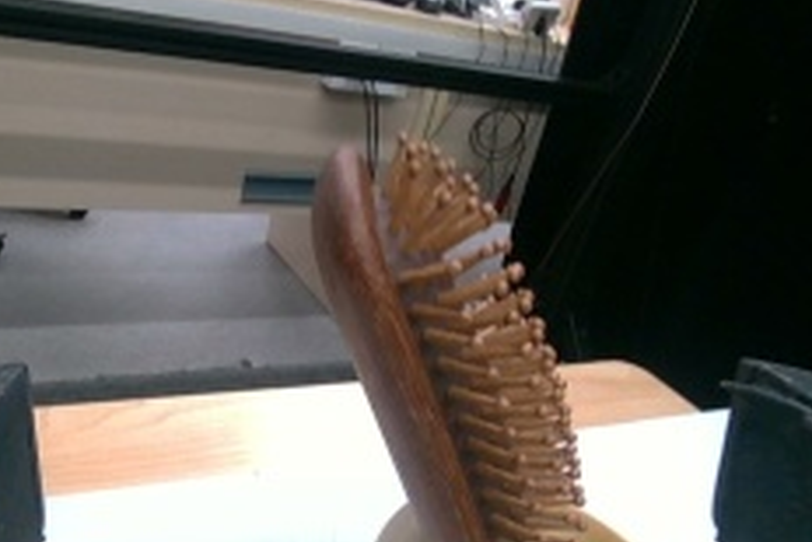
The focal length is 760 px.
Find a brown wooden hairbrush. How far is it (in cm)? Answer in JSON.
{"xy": [432, 298], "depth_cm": 15.0}
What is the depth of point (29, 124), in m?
1.262
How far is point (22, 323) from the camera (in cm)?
159.1
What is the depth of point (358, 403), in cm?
49.5
